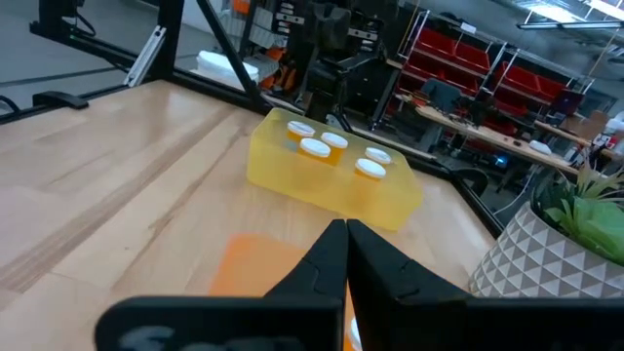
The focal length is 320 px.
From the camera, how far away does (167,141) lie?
0.464m

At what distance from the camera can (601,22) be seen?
3.972 metres

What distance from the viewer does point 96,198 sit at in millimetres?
313

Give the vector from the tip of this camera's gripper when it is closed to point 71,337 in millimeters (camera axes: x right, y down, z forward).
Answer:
(-165, 84, 90)

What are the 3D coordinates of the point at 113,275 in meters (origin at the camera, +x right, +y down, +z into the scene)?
(-0.158, 0.078, 0.247)

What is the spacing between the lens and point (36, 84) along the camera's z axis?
89.38 inches

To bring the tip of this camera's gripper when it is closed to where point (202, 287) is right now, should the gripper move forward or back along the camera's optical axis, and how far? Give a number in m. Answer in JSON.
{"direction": "forward", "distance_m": 0.158}

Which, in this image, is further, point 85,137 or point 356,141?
point 356,141

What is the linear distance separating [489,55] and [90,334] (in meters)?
4.878

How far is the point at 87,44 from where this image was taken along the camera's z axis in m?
0.685

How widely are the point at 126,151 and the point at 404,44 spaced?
13.390 feet

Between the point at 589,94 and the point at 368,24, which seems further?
the point at 589,94

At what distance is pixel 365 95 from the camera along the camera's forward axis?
13.398 feet

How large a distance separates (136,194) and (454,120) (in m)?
2.931

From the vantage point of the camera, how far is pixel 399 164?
1.783 ft

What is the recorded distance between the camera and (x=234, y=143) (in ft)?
1.761

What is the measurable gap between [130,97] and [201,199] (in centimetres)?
31.6

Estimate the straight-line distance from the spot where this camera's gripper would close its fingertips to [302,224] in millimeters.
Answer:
293

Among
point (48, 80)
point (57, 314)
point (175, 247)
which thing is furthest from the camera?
point (48, 80)

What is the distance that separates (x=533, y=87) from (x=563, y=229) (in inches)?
182.38

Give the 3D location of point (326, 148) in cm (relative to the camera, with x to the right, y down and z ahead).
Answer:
(1.9, -4.1, 46.3)

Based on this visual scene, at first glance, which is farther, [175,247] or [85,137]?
[85,137]

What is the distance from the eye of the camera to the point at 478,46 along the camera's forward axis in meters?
4.127

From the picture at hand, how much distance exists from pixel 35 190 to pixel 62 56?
312.8 centimetres

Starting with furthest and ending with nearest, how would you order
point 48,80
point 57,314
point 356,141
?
point 48,80, point 356,141, point 57,314

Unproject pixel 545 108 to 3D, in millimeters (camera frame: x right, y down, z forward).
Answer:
(2972, -874, 4000)

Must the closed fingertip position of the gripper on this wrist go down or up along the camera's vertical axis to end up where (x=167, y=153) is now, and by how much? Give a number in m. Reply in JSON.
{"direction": "up", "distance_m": 0.051}
